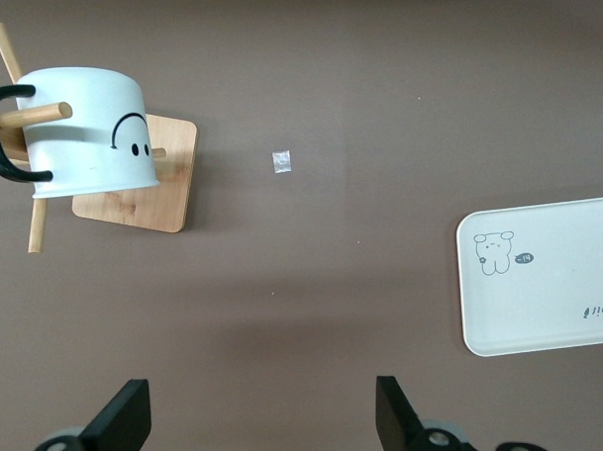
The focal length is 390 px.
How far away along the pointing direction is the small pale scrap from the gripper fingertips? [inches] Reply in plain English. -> Looks like 15.9 inches.
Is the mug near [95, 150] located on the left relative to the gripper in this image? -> Yes
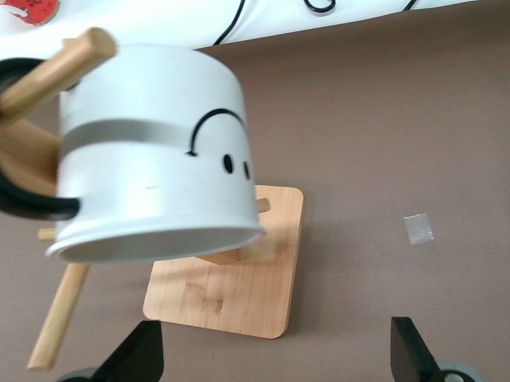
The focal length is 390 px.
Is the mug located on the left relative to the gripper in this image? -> Yes
